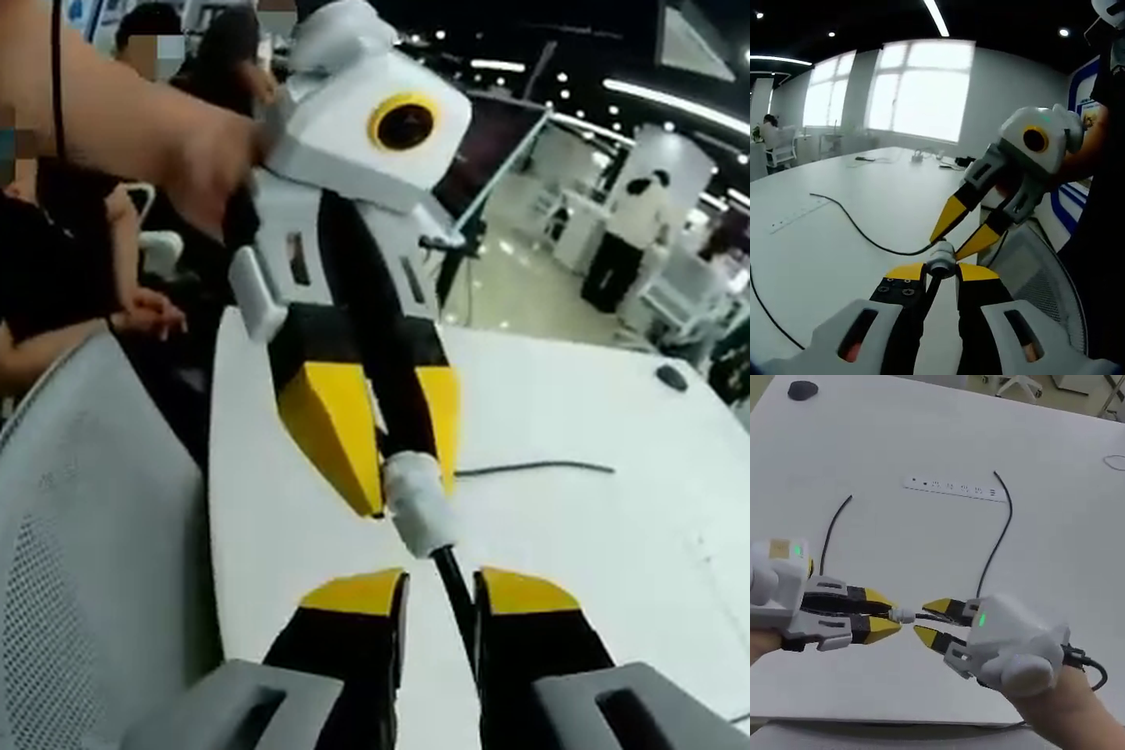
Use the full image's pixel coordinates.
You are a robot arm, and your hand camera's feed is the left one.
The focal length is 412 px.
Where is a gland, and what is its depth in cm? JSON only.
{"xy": [416, 498], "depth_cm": 11.9}
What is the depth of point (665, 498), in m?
0.530
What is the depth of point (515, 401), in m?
0.587
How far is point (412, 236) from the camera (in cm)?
18.0
